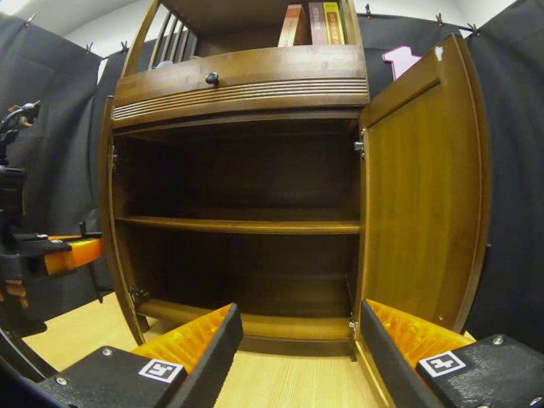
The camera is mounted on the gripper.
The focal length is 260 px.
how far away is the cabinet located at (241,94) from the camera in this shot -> 456 mm
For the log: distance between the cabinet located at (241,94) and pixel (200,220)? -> 327 mm
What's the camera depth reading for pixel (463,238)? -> 149 mm
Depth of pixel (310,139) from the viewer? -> 854 mm
